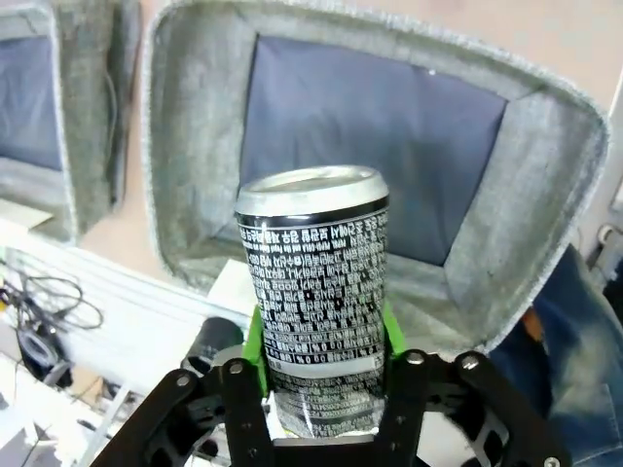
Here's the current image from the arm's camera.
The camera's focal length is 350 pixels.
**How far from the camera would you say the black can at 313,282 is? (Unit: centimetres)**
10.0 centimetres

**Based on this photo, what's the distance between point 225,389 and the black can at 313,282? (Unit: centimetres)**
4.0 centimetres

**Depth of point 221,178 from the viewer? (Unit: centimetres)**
30.1 centimetres

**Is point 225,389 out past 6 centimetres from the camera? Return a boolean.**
true

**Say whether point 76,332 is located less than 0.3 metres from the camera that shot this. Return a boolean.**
false

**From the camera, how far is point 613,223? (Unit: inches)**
42.8 inches

